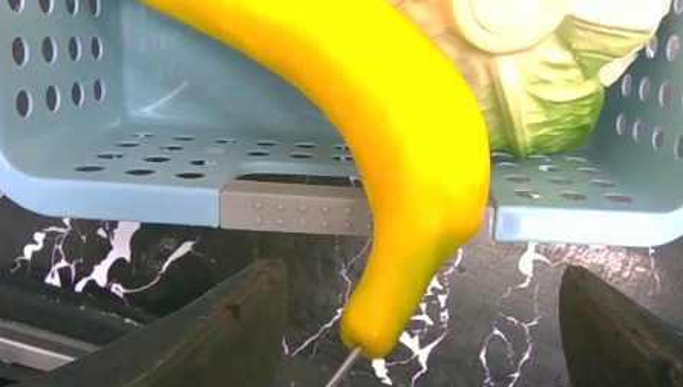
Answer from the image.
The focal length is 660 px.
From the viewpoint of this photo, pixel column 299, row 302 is 29.2 centimeters away.
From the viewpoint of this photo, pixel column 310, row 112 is 26.6 centimeters away.
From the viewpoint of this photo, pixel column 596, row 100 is 20.8 centimeters away.
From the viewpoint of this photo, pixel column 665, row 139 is 20.2 centimeters away.
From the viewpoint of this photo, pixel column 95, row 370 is 9.1 centimeters away.
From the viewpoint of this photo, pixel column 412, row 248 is 15.3 centimeters away.
